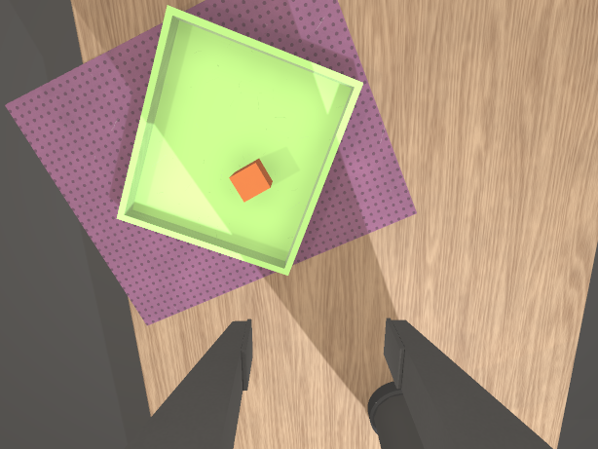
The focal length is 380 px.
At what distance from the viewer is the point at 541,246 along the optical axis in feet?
1.555

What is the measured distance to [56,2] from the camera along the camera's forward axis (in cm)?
98.0

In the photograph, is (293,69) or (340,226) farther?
(340,226)

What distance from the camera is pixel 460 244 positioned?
47.3cm

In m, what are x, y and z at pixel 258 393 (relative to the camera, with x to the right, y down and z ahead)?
(-0.057, 0.239, 0.539)

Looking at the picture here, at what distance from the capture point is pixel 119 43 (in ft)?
1.327

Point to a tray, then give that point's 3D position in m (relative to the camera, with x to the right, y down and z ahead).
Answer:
(230, 128), at (-0.077, -0.108, 0.426)

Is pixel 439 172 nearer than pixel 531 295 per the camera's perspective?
Yes

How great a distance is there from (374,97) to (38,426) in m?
1.655

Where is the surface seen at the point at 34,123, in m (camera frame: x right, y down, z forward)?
(-0.298, -0.114, 0.427)

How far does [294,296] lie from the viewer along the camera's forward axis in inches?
19.43

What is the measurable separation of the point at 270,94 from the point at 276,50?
4.9 centimetres

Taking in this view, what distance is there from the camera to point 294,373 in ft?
1.734

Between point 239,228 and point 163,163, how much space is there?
0.115 meters

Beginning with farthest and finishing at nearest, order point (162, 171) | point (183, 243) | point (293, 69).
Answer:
point (183, 243) → point (162, 171) → point (293, 69)

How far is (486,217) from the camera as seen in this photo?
1.518 feet

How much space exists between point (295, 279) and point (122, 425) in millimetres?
1280

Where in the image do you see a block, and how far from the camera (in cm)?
(251, 180), 40.7 cm

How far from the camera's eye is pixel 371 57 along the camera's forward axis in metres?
0.409
